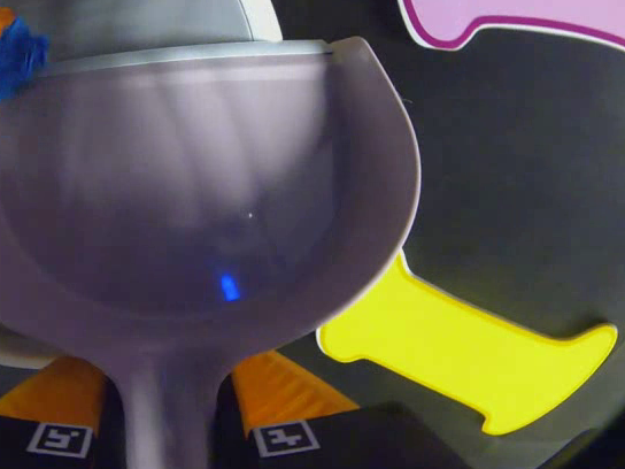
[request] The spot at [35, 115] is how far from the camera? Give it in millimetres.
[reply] about 125 millimetres
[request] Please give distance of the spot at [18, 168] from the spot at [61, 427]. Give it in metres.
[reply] about 0.132 metres
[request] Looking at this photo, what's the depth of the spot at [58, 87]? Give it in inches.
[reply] about 5.1 inches
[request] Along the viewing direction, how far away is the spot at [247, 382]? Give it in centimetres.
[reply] about 10.6 centimetres
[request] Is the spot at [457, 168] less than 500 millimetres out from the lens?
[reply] yes
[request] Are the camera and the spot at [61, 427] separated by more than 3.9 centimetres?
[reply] yes
